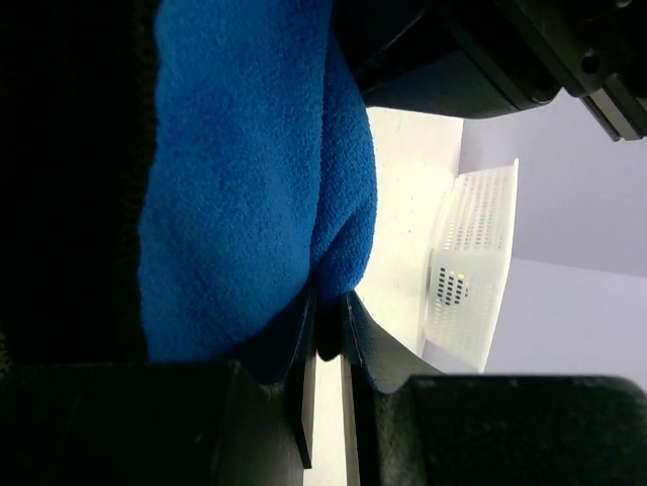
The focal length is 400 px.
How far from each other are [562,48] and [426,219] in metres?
0.418

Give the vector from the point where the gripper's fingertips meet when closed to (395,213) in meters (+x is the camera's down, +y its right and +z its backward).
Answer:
(-0.047, 0.052, -0.166)

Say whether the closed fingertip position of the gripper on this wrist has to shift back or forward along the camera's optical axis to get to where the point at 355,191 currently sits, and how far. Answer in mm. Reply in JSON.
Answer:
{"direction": "back", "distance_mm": 24}

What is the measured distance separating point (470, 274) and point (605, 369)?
0.407 m

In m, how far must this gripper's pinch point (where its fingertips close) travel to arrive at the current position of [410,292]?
0.340

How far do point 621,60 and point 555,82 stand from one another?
0.035 feet

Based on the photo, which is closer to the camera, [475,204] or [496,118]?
[475,204]

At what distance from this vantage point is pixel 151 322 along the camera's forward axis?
0.078m

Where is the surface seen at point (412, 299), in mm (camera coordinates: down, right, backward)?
(62, 101, -494)

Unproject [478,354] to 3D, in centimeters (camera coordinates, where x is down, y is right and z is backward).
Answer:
(16.4, 22.8, -61.5)

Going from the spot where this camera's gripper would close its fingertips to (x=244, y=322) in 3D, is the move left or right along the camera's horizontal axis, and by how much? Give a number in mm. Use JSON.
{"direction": "left", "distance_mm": 21}

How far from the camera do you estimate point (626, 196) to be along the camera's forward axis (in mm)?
713

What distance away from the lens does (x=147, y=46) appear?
0.213ft

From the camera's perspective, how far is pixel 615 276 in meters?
0.837

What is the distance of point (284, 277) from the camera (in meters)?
0.111

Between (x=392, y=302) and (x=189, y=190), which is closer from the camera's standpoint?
(x=189, y=190)

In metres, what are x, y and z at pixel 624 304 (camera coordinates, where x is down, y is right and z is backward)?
(0.113, 0.603, -0.809)

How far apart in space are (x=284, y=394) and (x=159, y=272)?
0.117 ft

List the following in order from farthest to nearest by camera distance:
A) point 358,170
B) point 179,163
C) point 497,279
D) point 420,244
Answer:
point 497,279 > point 420,244 > point 358,170 > point 179,163

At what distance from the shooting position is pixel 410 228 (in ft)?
1.301

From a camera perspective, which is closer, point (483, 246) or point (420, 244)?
point (420, 244)

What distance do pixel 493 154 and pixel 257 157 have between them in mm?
761

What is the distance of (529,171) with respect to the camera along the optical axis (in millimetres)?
754

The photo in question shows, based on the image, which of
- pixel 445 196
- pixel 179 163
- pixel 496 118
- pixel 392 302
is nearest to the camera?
pixel 179 163

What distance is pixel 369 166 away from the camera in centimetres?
12.7

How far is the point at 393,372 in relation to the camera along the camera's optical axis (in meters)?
0.074

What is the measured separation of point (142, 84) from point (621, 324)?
0.957m
